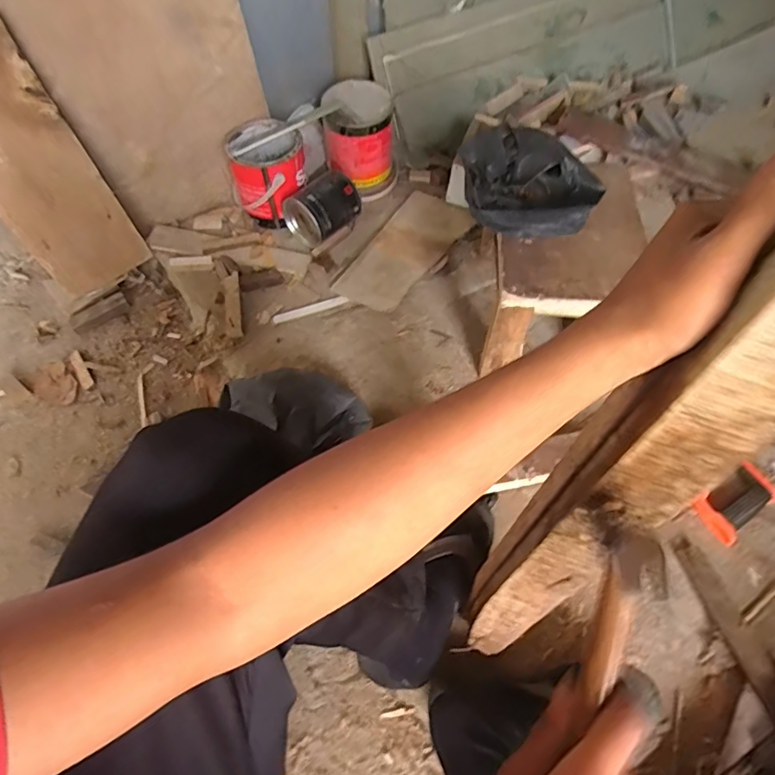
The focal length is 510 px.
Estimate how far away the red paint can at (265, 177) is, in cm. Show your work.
Edge pixels: (265, 118), (265, 226)
Real span: about 22.5 cm
Span in the image = 226 - 118 = 108 px
Distance from the camera = focal length * real span / span in the image = 510 * 22.5 / 108 = 106.2 cm
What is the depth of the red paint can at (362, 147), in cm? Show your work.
Edge pixels: (360, 78), (365, 201)
Real span: about 27.1 cm
Span in the image = sqrt((365 - 360)^2 + (201 - 78)^2) = 123 px
Distance from the camera = focal length * real span / span in the image = 510 * 27.1 / 123 = 112.4 cm
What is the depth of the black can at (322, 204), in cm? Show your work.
Edge pixels: (289, 230), (354, 187)
Real span: about 16.4 cm
Span in the image = sqrt((354 - 289)^2 + (230 - 187)^2) = 78 px
Distance from the camera = focal length * real span / span in the image = 510 * 16.4 / 78 = 107.2 cm
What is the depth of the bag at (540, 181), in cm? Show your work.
Edge pixels: (464, 189), (605, 189)
Real span: about 21.7 cm
Span in the image = 605 - 464 = 141 px
Distance from the camera = focal length * real span / span in the image = 510 * 21.7 / 141 = 78.5 cm
